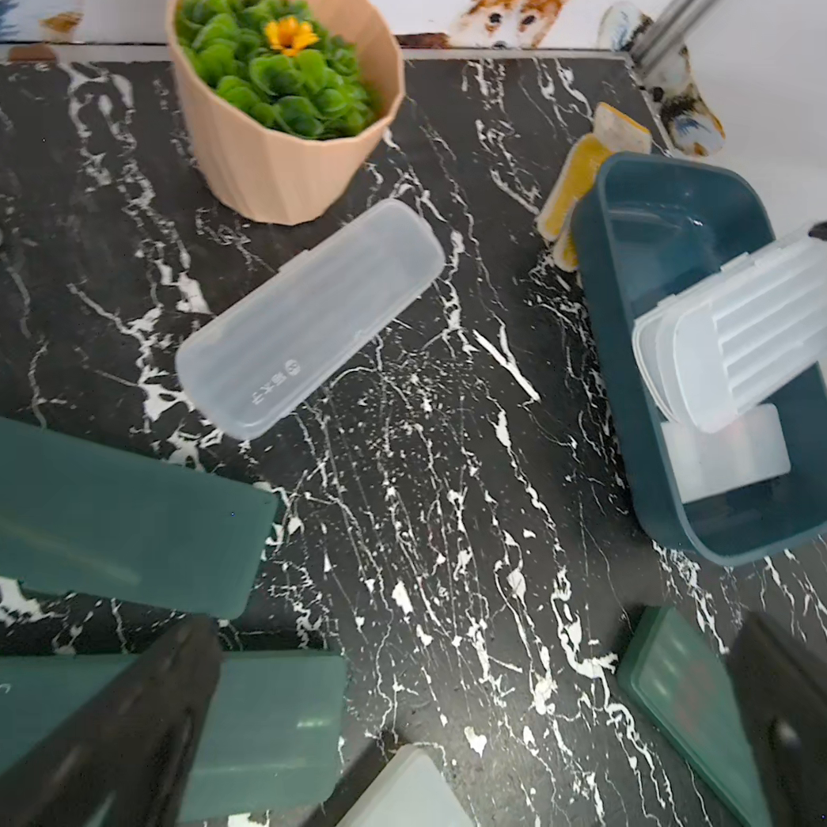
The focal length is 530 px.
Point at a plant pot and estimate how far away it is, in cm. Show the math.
Position in the image: (278, 176)
Opposite edges: (181, 101), (401, 52)
Apparent size = sqrt((401 - 181)^2 + (101 - 52)^2) = 225 px
Physical size: about 13.8 cm
Depth = focal length * physical size / apparent size = 530 * 13.8 / 225 = 32.5 cm
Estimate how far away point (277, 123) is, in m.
0.300
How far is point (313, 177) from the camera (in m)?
0.340
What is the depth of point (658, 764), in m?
0.413
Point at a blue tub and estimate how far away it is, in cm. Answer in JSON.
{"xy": [669, 218], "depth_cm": 60.3}
